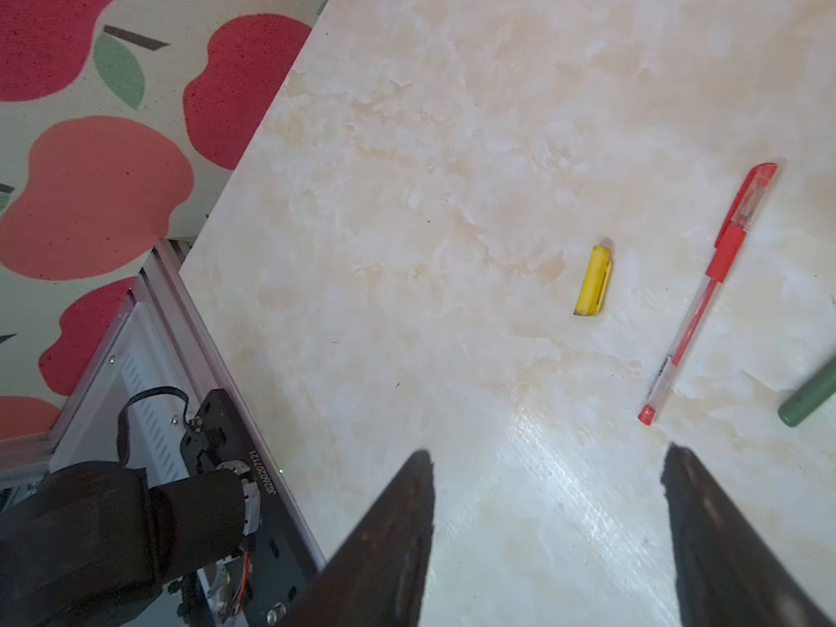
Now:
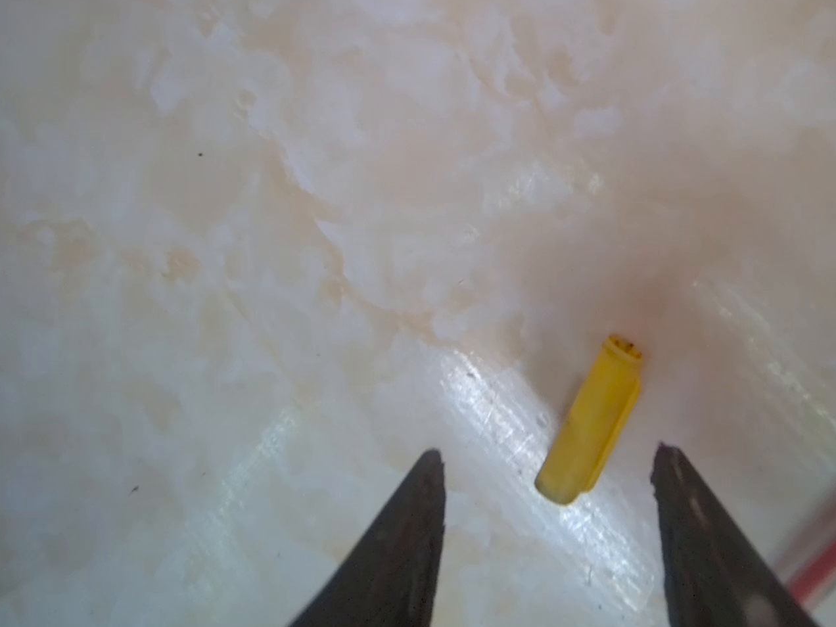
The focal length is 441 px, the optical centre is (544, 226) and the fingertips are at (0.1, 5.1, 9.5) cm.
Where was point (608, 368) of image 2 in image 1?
[596, 256]
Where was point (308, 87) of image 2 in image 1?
[471, 184]
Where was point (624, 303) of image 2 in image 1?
[601, 233]
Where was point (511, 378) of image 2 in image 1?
[560, 279]
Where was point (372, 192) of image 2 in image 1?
[499, 217]
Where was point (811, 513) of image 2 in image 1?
[691, 301]
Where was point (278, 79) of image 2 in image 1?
[459, 184]
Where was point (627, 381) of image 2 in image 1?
[605, 258]
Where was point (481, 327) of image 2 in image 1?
[547, 260]
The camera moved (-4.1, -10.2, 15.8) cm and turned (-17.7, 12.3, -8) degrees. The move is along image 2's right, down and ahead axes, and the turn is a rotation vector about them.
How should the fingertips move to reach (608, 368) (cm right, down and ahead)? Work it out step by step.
Match in image 1: (596, 256)
Lens distortion: small
Without the rotation = (596, 256) rotated by (17.7, -12.3, 8) degrees = (506, 118)
Disparity in y = 118 − 368 = -250 px
Pixels from centre = 118 − 226 = -108 px
Depth = (focal length × move down − pixels from centre × move ahead) ÷ disparity = (441 × (-10.2) − (-108) × 15.8) ÷ (-250) = (-4498.2 − (-1706.4)) ÷ (-250) = -2791.8 ÷ (-250) = 11.2 cm
Right of the camera ≈ 1.6 cm
Down from the camera ≈ 3.4 cm
Offset = (right, down, depth) − fingertips = (1.6, 3.4, 11.2) − (0.1, 5.1, 9.5) = (1.5, -1.7, 1.7) cm
Between the fingers? no
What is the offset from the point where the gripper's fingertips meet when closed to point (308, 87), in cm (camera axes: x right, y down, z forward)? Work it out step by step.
Match in image 1: (471, 184)
Lens distortion: small
Without the rotation = (471, 184) rotated by (17.7, -12.3, 8) degrees = (375, 11)
Disparity in y = 11 − 87 = -76 px
Pixels from centre = 11 − 226 = -215 px
Depth = (focal length × move down − pixels from centre × move ahead) ÷ disparity = (441 × (-10.2) − (-215) × 15.8) ÷ (-76) = (-4498.2 − (-3397)) ÷ (-76) = -1101.2 ÷ (-76) = 14.5 cm
Right of the camera ≈ -7.8 cm
Down from the camera ≈ -4.2 cm
Offset = (right, down, depth) − fingertips = (-7.8, -4.2, 14.5) − (0.1, 5.1, 9.5) = (-7.9, -9.3, 5.0) cm
Between the fingers? no
